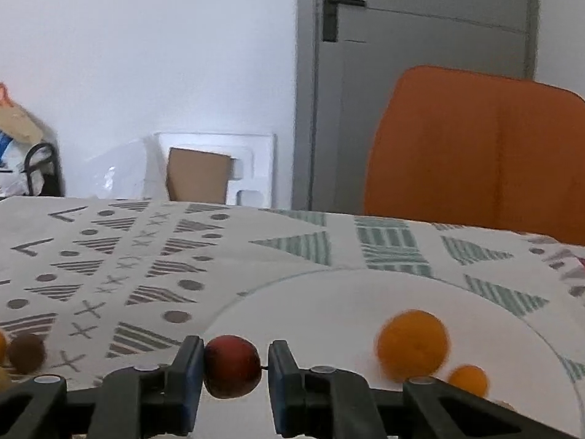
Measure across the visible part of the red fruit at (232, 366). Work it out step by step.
True span ~ 1.7 cm
Edges: (232, 336), (232, 397)
Span in the image = 397 - 336 = 61 px
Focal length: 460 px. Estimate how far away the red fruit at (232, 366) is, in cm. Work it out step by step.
Depth = focal length * true span / span in the image = 460 * 1.7 / 61 = 12.8 cm
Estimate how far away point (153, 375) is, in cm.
9.7
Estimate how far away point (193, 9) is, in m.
1.536
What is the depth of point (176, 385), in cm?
9.7
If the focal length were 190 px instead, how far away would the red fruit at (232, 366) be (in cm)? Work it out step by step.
Depth = focal length * true span / span in the image = 190 * 1.7 / 61 = 5.3 cm
